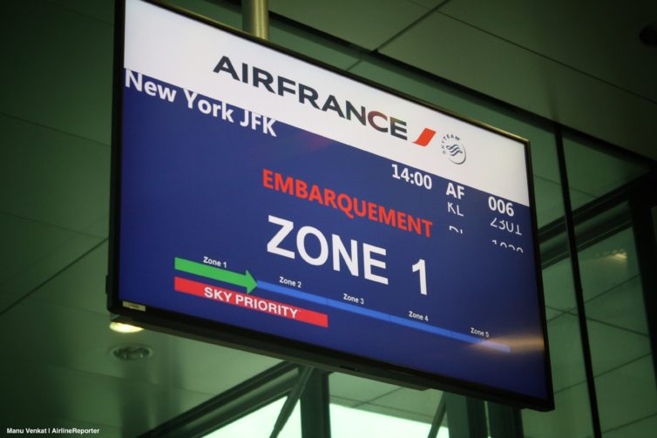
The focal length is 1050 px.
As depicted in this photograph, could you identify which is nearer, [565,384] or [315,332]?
[315,332]

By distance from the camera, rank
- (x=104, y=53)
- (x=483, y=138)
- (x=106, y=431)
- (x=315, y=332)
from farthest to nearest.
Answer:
(x=106, y=431), (x=104, y=53), (x=483, y=138), (x=315, y=332)

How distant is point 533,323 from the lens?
3.35m

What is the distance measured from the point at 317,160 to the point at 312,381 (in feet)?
5.17

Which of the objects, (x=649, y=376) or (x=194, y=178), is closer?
(x=194, y=178)

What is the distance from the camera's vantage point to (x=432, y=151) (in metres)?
3.44

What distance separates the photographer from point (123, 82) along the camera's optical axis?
2836 mm

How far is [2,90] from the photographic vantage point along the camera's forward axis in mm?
4336

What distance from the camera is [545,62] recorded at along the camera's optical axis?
4863mm

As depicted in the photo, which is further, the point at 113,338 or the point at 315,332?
the point at 113,338

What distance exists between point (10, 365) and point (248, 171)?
2746mm

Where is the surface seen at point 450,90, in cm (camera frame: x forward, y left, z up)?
(505, -59, 62)

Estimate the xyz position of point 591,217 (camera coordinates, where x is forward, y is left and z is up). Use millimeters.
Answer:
(5355, -1337, 9)

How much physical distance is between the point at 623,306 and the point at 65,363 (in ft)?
9.12

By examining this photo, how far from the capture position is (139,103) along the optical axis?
2850mm

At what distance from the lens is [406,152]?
3385mm

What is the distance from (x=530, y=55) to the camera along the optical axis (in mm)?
4809

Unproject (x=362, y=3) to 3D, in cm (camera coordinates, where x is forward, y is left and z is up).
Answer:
(441, -14, 91)

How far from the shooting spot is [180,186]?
2.80 m

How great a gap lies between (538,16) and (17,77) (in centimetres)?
221

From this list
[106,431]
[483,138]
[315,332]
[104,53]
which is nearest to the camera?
[315,332]

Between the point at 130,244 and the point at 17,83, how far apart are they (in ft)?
6.49

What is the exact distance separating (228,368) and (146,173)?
248cm
